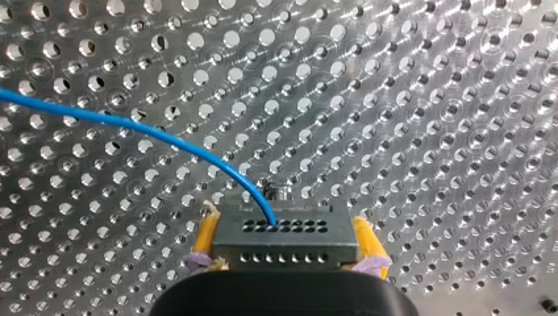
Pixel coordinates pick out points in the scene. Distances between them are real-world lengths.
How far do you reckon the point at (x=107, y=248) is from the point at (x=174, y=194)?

0.065 meters

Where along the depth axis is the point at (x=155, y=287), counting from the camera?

0.294 meters

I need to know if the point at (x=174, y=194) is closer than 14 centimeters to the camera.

nope

